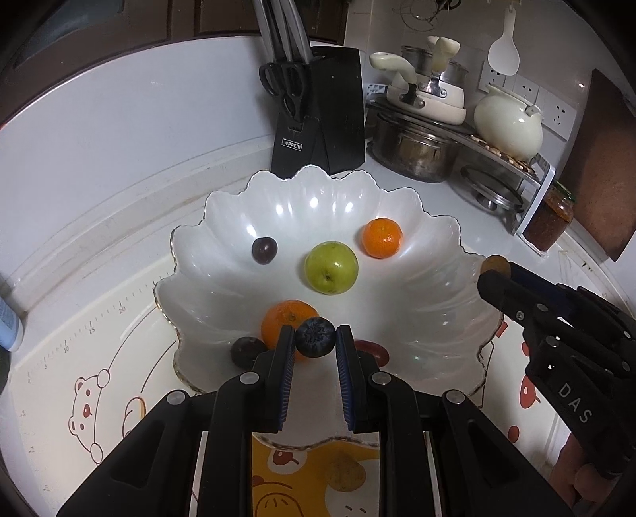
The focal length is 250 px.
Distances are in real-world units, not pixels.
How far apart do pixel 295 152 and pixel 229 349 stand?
294mm

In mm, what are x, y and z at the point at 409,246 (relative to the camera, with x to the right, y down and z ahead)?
(109, -28, 268)

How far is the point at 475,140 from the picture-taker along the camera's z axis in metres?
0.343

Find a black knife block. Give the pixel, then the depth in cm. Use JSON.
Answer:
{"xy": [318, 111], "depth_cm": 27.9}

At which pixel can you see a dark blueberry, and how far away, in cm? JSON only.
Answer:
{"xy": [314, 336], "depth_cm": 11.6}

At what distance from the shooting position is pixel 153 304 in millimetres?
215

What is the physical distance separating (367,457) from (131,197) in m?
0.403

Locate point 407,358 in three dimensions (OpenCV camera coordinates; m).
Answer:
(0.079, 0.075, 0.189)

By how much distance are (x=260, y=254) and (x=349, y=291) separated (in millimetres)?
95

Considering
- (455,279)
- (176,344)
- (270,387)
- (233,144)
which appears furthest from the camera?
(233,144)

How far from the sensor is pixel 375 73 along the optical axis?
1.246ft

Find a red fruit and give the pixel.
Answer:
[376,350]

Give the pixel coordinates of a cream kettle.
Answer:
[508, 123]

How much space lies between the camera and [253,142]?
0.370 metres

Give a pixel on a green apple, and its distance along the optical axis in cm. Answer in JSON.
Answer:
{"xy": [330, 267], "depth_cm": 20.5}

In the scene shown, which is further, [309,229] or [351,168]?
[351,168]

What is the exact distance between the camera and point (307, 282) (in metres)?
0.243

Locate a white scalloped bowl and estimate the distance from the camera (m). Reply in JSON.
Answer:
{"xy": [417, 247], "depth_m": 0.262}

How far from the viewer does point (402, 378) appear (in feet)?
0.566

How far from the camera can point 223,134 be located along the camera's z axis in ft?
1.059

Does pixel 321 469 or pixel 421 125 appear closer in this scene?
pixel 321 469

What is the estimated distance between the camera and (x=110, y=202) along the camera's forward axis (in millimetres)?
240

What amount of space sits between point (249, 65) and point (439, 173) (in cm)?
41.5
